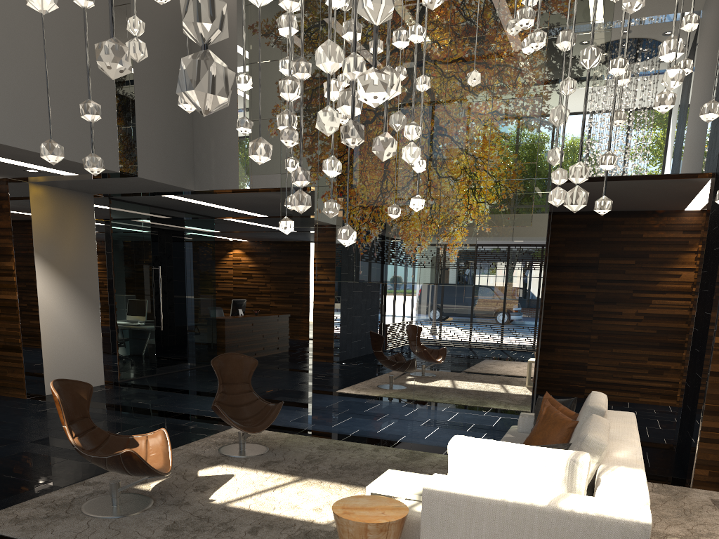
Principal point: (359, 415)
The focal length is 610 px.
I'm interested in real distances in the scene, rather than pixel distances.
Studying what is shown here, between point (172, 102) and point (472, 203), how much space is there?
13.9ft

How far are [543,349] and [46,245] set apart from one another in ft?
24.2

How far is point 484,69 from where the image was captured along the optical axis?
18.5 ft

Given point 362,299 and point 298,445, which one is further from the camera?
point 362,299

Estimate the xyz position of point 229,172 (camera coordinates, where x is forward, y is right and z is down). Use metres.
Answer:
(7.87, -1.69, -3.15)

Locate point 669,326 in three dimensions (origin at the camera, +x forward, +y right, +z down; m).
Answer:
(8.83, 4.52, -1.29)

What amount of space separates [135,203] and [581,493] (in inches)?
350

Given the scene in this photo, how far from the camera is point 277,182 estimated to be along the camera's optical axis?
7642 mm

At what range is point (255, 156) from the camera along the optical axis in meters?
0.91

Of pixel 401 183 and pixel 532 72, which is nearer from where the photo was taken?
pixel 532 72

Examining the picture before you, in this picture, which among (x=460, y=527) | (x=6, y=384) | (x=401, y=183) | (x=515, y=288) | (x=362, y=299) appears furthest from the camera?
(x=6, y=384)

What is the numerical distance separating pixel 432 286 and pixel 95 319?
17.1ft

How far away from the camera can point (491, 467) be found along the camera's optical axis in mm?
3053

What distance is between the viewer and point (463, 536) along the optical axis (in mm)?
2933

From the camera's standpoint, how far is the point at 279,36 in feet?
20.8

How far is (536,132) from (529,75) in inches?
19.8

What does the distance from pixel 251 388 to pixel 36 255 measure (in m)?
4.18

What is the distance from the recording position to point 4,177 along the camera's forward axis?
7.48m

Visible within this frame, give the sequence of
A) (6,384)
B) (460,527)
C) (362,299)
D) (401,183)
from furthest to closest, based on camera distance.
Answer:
(6,384)
(362,299)
(401,183)
(460,527)

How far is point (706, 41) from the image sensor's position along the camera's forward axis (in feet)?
18.7

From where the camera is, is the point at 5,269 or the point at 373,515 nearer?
the point at 373,515

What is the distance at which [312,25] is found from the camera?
20.3ft

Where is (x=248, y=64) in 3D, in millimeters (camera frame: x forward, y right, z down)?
(6520, -1191, -3770)
